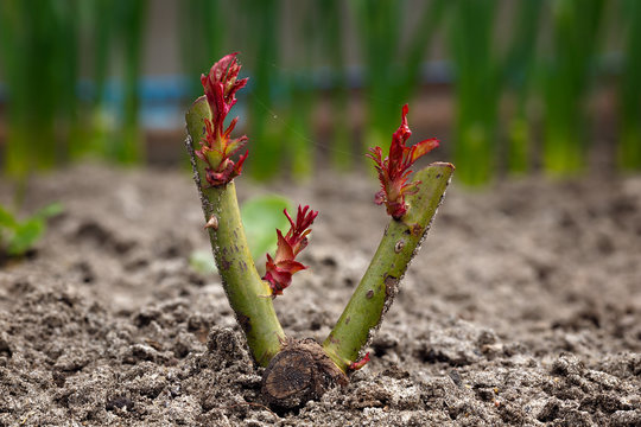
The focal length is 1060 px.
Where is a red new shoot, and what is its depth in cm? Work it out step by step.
Position in the image: (214, 127)
Endpoints: (219, 185), (224, 56)
Size in pixels = sqrt((224 - 219)^2 + (185 - 56)^2) = 129 px
Actual size: about 5.1 cm
Distance from the camera = focal length * actual size / size in pixels = 1060 * 5.1 / 129 = 41.9 cm
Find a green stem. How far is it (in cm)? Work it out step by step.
Position in the image: (234, 253)
Endpoints: (189, 110), (267, 362)
Size in pixels = sqrt((267 - 189)^2 + (362 - 110)^2) = 264 px
Actual size: about 10.8 cm
Distance from the camera = focal length * actual size / size in pixels = 1060 * 10.8 / 264 = 43.4 cm
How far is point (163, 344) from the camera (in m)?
0.499
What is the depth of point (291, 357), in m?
0.435
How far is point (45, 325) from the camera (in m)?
0.511
